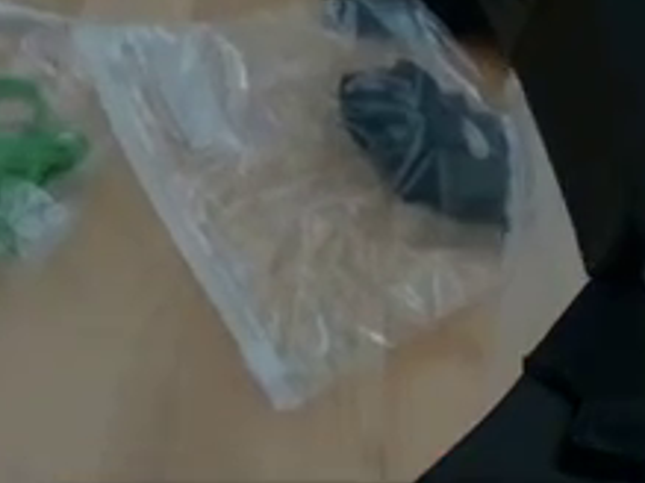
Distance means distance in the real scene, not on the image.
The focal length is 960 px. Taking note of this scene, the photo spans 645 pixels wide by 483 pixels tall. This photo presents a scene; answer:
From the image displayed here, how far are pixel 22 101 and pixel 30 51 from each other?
28mm

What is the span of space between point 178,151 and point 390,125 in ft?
0.28

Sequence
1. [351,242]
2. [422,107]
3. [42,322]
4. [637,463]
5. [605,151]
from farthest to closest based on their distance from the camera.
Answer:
[422,107]
[351,242]
[42,322]
[605,151]
[637,463]

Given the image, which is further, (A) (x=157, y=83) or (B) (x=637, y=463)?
(A) (x=157, y=83)

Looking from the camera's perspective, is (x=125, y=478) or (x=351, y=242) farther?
(x=351, y=242)

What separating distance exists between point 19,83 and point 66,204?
60 mm

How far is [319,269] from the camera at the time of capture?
371 mm

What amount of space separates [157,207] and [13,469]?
0.335 feet

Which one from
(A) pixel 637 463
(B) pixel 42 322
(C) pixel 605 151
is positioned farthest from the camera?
(B) pixel 42 322

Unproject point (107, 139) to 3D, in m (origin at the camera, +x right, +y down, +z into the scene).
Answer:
(-0.077, -0.039, 0.384)

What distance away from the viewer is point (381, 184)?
0.40 meters

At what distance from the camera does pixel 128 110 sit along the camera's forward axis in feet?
1.29

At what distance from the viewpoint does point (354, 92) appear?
16.51 inches

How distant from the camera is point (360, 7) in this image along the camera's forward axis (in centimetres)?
45.2

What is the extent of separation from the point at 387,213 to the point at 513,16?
0.28 meters

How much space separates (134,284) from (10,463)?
0.07 meters

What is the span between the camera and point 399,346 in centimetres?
36.0

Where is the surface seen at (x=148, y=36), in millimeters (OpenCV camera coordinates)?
(-70, -85, 417)

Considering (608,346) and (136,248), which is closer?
(608,346)

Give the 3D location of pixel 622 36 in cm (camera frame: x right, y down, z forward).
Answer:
(3.1, -2.1, 9.4)

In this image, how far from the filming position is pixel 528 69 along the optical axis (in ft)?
0.38

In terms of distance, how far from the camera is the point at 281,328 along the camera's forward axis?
1.158 feet

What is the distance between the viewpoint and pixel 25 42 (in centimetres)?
40.5
